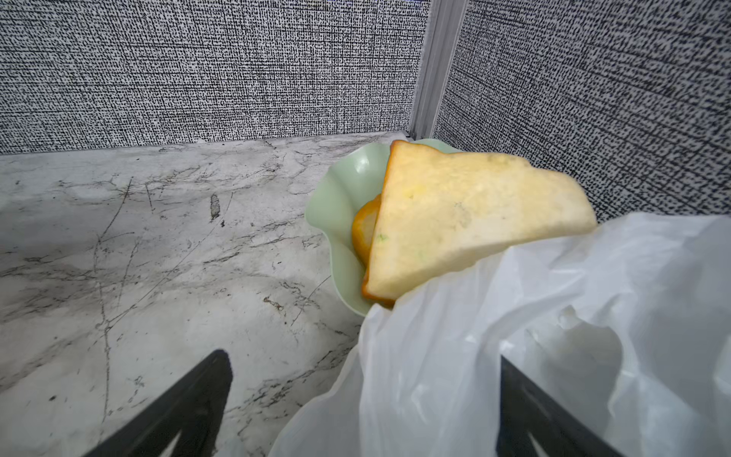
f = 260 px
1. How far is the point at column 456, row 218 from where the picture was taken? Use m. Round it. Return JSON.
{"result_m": 0.16}
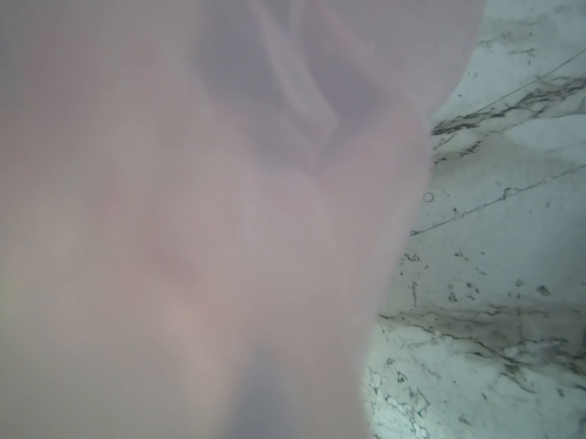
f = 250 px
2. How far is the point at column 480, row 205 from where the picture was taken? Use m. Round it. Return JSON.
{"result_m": 0.15}
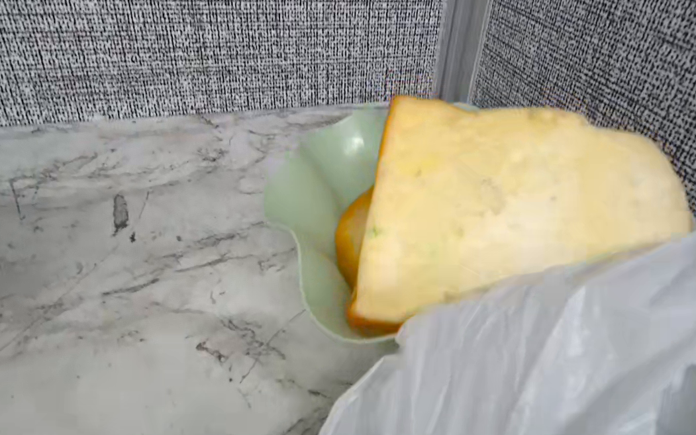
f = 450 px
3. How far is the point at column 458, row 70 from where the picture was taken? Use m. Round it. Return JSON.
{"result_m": 0.50}
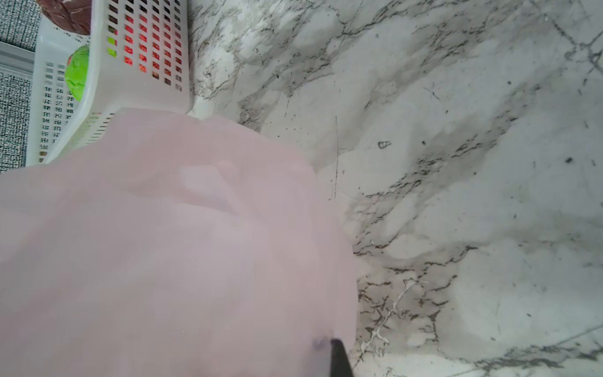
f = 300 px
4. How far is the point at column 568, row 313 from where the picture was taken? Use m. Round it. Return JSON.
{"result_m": 0.11}
